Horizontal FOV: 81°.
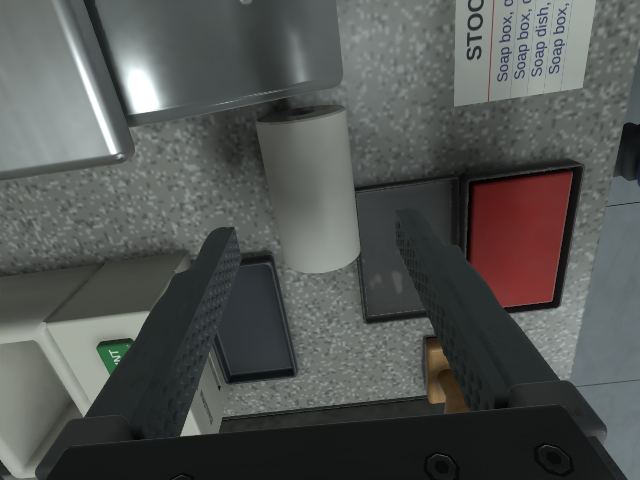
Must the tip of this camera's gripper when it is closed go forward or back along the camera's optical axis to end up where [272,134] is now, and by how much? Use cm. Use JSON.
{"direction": "forward", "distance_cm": 2.3}

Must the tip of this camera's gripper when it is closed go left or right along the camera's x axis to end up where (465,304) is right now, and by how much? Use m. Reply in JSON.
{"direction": "right", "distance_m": 0.040}

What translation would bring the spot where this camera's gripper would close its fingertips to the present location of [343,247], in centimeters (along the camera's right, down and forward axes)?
(1.5, 0.7, 5.1)

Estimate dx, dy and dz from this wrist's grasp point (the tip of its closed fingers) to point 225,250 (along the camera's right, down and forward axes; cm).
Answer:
(-3.5, 0.6, -2.1)

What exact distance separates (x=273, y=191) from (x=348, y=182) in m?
0.04

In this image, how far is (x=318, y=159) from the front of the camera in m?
0.19

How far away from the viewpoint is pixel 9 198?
25.2 centimetres

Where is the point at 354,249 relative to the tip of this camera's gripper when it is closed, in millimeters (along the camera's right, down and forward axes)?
(22, 8, 59)

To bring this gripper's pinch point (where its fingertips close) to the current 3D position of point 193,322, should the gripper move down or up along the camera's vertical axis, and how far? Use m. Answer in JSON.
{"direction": "down", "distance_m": 0.026}

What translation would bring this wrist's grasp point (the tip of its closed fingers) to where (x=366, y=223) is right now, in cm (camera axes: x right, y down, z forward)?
(3.4, -0.9, 9.1)

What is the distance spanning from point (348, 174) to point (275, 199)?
4.3 centimetres

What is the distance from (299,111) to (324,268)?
91 millimetres

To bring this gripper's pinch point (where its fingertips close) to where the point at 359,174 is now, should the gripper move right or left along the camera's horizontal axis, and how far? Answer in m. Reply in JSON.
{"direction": "right", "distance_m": 0.027}

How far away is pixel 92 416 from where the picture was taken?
79 mm

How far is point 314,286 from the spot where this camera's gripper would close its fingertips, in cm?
12.3

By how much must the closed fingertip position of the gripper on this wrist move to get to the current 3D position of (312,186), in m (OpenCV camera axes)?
(-0.002, -0.026, 0.030)

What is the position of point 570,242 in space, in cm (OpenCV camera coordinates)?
(16.8, 0.2, 25.3)

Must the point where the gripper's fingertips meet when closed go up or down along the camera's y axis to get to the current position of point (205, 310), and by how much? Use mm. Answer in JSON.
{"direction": "down", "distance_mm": 24}

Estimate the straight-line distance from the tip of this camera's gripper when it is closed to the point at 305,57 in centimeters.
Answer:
8.1

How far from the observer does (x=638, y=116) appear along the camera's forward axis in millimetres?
1076
